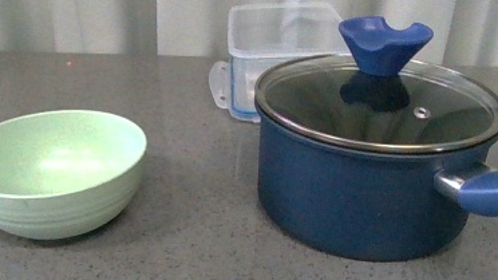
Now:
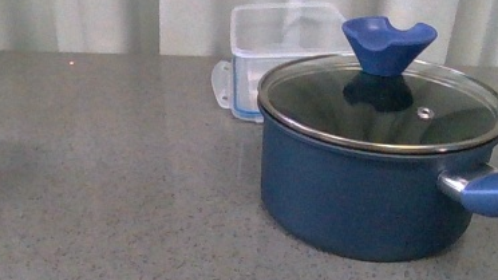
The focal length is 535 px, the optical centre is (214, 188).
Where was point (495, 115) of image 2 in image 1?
[492, 115]
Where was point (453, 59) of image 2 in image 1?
[450, 59]
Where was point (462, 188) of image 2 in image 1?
[458, 187]
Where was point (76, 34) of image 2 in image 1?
[74, 34]
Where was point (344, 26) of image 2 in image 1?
[341, 26]
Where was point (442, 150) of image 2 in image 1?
[438, 150]
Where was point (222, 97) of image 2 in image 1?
[220, 97]
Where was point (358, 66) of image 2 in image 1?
[354, 66]
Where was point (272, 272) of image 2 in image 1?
[269, 272]
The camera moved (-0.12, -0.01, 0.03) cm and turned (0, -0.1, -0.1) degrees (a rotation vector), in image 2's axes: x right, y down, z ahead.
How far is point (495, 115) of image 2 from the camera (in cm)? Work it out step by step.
In image 1: (492, 115)
Lens distortion: small
Corrected for the turn = (492, 115) rotated by (0, 0.1, 0.1) degrees = (493, 115)
Shift in x = 493 − 495 = -2 px, too small to triangulate
Depth ≈ 33.7 cm
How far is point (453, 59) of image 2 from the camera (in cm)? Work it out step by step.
In image 1: (450, 59)
Lens distortion: small
Corrected for the turn = (450, 59) rotated by (0, 0.1, 0.1) degrees = (451, 59)
Shift in x = 451 − 453 = -2 px, too small to triangulate
Depth ≈ 72.3 cm
